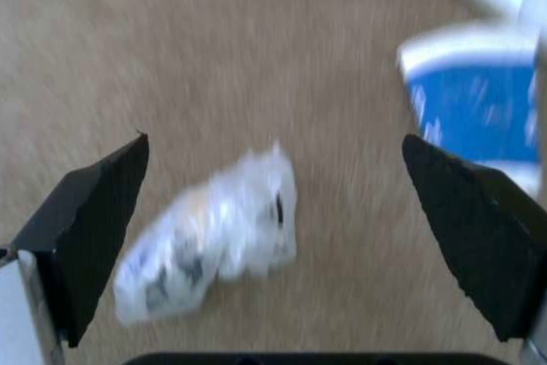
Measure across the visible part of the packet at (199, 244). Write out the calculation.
Real size ≈ 15.8 cm
Edge pixels: (113, 291), (296, 192)
Apparent size = √((296 - 113)² + (291 - 192)²) = 208 px
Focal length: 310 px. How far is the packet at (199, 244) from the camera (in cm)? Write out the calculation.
Distance from the camera = focal length × real size / apparent size = 310 × 15.8 / 208 = 23.5 cm
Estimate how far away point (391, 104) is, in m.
0.30
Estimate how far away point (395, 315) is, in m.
0.26
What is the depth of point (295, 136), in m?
0.31
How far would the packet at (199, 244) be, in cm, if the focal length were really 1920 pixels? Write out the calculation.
Distance from the camera = focal length × real size / apparent size = 1920 × 15.8 / 208 = 145.8 cm
